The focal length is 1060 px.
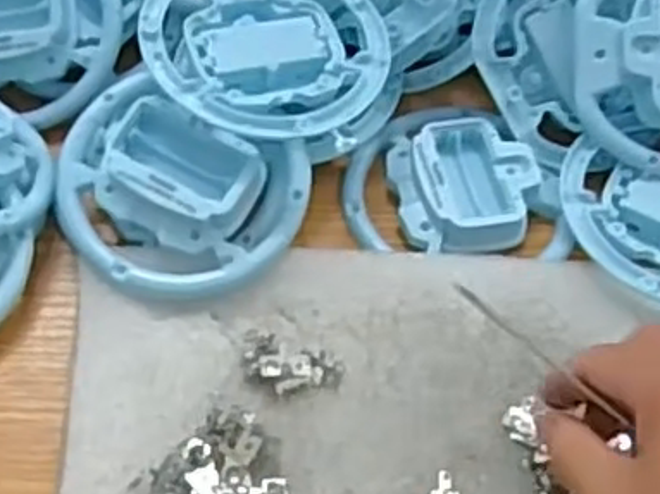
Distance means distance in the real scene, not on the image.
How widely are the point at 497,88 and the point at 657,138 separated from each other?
0.078 metres

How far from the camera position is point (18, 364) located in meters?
0.426

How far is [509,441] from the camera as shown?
0.407m

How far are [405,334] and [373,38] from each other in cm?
13.0

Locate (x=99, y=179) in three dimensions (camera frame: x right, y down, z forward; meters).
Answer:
(-0.096, -0.028, 0.435)

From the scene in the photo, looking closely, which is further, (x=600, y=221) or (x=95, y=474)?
(x=600, y=221)

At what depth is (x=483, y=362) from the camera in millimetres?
425

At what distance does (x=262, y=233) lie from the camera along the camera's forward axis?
0.446 meters

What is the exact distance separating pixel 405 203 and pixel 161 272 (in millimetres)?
112

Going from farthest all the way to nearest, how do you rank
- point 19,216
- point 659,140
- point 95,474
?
point 659,140
point 19,216
point 95,474

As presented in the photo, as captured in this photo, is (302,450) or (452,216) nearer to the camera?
(302,450)

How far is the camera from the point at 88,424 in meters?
0.400

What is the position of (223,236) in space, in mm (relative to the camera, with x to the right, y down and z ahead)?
(-44, -4, 430)

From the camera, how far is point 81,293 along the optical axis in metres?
0.431

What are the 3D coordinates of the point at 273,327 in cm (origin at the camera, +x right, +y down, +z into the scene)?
(-2.3, 3.3, 42.9)

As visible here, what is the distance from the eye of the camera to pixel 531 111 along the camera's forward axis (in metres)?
0.487

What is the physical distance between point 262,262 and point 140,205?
5.5 centimetres

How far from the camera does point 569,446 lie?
36.4 centimetres

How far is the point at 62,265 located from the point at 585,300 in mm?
221

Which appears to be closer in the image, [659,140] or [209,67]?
[209,67]

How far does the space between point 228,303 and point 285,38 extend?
0.118 metres

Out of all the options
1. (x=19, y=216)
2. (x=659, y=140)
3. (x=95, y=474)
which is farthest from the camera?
(x=659, y=140)

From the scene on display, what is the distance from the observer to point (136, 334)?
1.392ft
